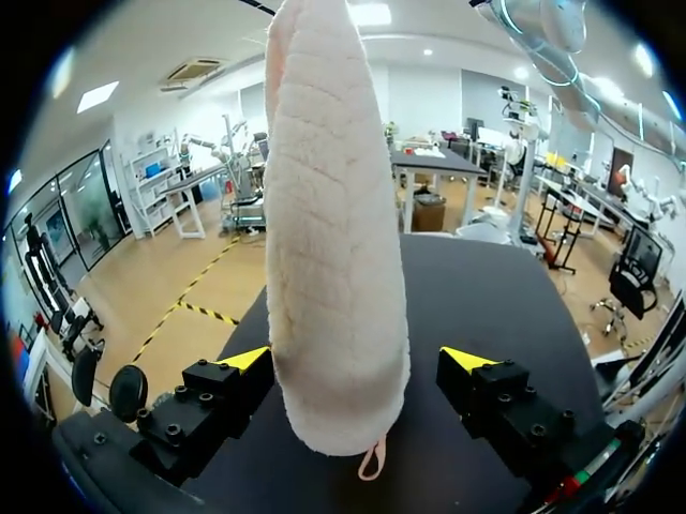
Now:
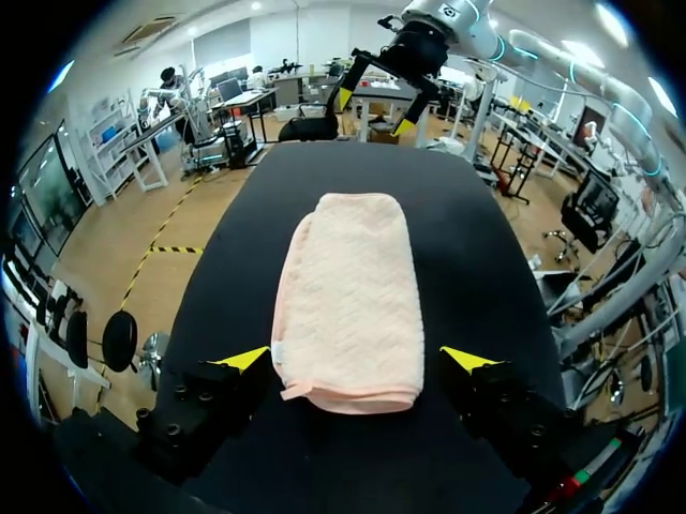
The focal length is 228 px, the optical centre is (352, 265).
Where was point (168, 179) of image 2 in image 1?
[206, 232]
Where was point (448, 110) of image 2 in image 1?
[489, 176]
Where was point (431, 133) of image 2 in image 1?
[475, 203]
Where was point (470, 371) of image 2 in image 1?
on the gripper
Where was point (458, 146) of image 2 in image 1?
[503, 216]
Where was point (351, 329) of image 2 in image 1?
out of view
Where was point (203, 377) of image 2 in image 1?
on the gripper
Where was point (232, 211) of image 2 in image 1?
[244, 329]
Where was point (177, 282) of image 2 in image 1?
[199, 346]
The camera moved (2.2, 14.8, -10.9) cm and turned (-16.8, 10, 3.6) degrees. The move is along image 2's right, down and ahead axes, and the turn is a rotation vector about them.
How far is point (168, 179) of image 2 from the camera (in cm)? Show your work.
Match in image 1: (206, 232)
Lens distortion: too large to triangulate
Depth ≈ 198.5 cm
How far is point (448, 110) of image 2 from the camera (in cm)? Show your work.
Match in image 1: (489, 176)
Lens distortion: too large to triangulate
Depth ≈ 325.2 cm
